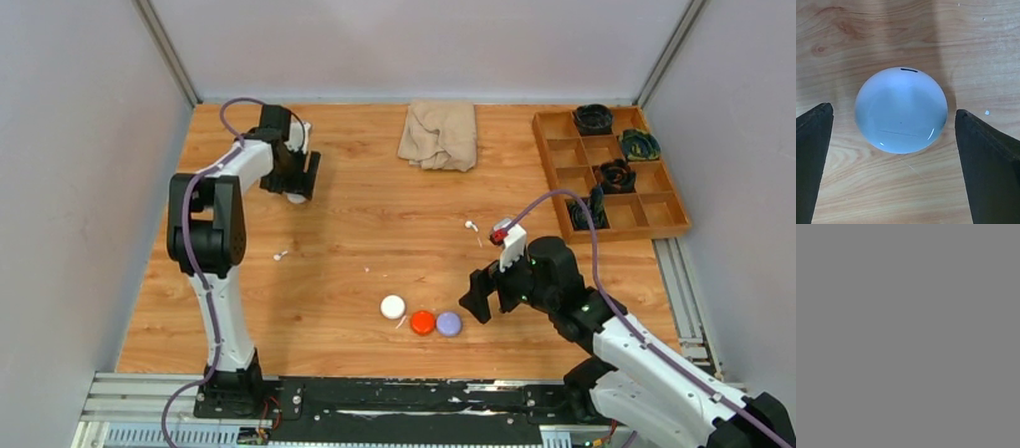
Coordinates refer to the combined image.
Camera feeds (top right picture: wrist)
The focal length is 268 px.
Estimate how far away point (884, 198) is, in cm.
18.7
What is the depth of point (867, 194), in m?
0.186
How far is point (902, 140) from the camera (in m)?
0.141
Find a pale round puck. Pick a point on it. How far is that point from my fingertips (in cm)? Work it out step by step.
Where the fingertips would meet: pixel (891, 110), depth: about 14.9 cm
Pale round puck: pixel (902, 109), depth: about 13.3 cm
Ahead = object depth - fingertip depth = 13.3 - 14.9 = -1.6 cm
Right of the fingertips: about 0.5 cm
Down from the fingertips: about -0.3 cm
Distance = sqrt(ahead^2 + right^2 + down^2) = sqrt((-1.6)^2 + 0.5^2 + (-0.3)^2) = 1.7 cm
